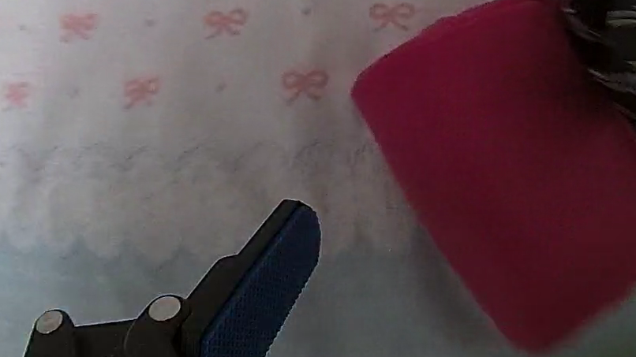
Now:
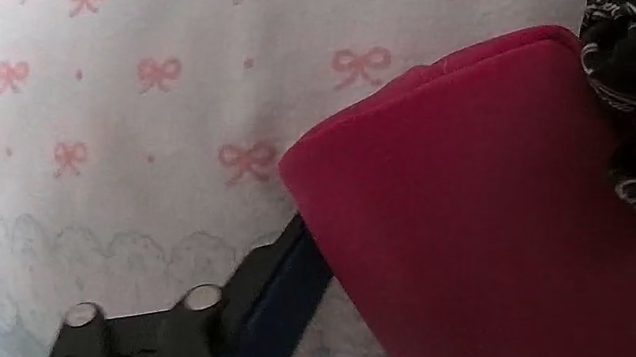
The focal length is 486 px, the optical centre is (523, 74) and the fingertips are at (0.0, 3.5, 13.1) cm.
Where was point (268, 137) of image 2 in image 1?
[322, 66]
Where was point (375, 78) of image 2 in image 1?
[402, 24]
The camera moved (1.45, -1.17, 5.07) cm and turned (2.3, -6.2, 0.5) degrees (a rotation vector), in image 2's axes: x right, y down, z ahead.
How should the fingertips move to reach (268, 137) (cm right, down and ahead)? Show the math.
Same point in image 1: (322, 66)
Lens distortion: too large to triangulate
Estimated depth ≈ 11.3 cm
Right of the camera ≈ -6.6 cm
Down from the camera ≈ 1.6 cm
Offset = (right, down, depth) - fingertips = (-6.6, 1.6, 11.3) - (0.0, 3.5, 13.1) = (-6.6, -1.9, -1.8) cm
Between the fingers? no
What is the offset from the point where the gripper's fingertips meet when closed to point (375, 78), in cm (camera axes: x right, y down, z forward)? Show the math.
Same point in image 1: (402, 24)
Lens distortion: small
Corrected for the turn = (402, 24) rotated by (-2.3, 6.2, -0.5) degrees = (457, 45)
Disparity in x = 457 - 375 = 82 px
Pixels from centre = 457 - 523 = -66 px
Depth = (focal length · move right - pixels from centre · move ahead) / disparity = (486 · 1.45 - (-66) · 5.07) / 82 = (704.7 - (-334.62)) / 82 = 1039.32 / 82 = 12.7 cm
Right of the camera = (x - centre x) · depth / focal length = (375 - 523) · 12.7 / 486 = -3.9 cm
Down from the camera = (y - centre y) · depth / focal length = (78 - 74) · 12.7 / 486 = 0.1 cm
Offset = (right, down, depth) - fingertips = (-3.9, 0.1, 12.7) - (0.0, 3.5, 13.1) = (-3.9, -3.4, -0.4) cm
Between the fingers? no
